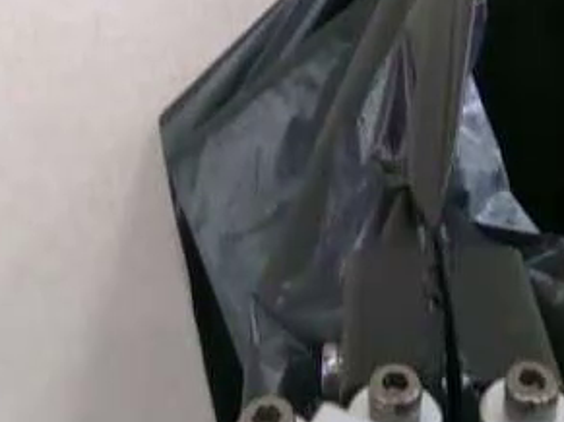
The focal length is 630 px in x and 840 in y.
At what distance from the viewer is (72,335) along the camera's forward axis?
0.934ft

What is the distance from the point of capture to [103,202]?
0.274 m

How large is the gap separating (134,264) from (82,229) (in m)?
0.025

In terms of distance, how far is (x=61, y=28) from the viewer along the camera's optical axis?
0.822ft

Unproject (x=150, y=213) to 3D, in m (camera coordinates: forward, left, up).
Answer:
(0.282, 0.056, -0.001)

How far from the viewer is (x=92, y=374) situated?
29.3 centimetres

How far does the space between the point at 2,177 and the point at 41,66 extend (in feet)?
0.118

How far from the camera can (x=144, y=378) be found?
302mm

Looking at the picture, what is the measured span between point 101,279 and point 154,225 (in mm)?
28

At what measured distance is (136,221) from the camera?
281mm

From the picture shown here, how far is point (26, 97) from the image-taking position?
0.253 meters

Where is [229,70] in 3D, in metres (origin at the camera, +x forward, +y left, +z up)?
(0.267, 0.021, 0.043)

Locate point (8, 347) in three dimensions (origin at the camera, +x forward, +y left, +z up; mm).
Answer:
(277, 112, -43)

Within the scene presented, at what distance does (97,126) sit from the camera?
0.869ft

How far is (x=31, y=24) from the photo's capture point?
247mm
